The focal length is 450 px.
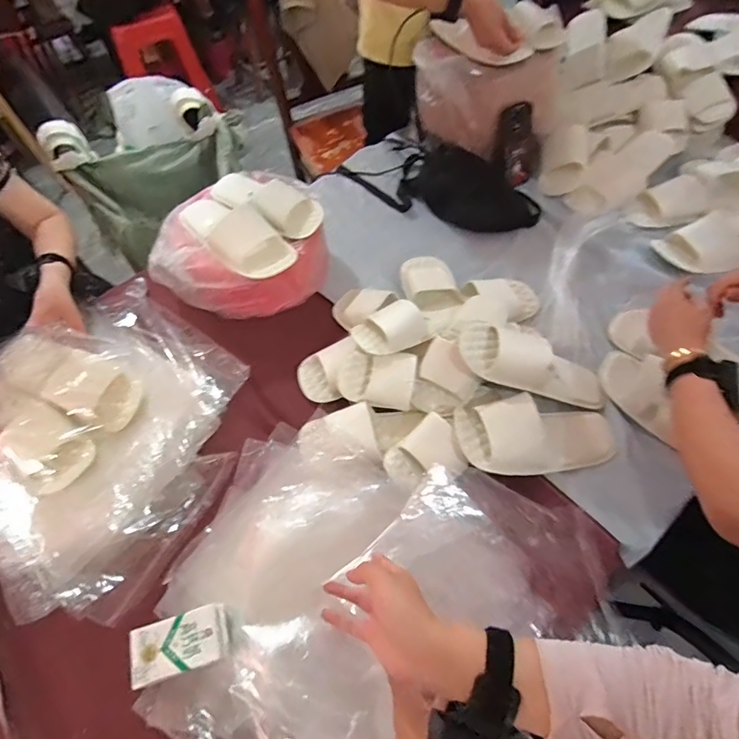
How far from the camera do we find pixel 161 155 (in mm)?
1162

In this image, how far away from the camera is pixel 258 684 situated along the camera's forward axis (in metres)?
0.53

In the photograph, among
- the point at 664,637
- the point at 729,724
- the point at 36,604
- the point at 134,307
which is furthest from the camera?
the point at 134,307

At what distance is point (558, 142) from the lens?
0.96 m

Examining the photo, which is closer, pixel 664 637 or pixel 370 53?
pixel 664 637

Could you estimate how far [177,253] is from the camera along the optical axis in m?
0.73

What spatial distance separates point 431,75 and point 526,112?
20.2 cm

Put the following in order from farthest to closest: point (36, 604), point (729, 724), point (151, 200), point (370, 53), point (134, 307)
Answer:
point (151, 200) > point (370, 53) > point (134, 307) > point (36, 604) > point (729, 724)

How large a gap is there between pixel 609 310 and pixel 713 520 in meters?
0.38

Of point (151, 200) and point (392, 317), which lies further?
point (151, 200)

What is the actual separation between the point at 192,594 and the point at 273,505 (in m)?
0.16

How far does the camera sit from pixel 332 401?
74.4 cm

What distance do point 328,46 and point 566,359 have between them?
1.22 meters

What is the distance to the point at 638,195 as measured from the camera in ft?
2.96

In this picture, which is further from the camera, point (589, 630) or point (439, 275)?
point (439, 275)

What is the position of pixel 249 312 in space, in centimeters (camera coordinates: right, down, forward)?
(-21.9, -10.4, 81.5)

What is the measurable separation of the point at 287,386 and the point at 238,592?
317 mm

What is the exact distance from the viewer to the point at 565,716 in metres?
0.33

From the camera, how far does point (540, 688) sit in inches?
13.34

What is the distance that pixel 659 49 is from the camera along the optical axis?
3.067 ft

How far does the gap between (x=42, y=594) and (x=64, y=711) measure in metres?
0.14

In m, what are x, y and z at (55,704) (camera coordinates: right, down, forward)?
(-0.381, 0.406, 0.543)

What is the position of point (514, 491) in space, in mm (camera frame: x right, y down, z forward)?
(207, 175, 640)
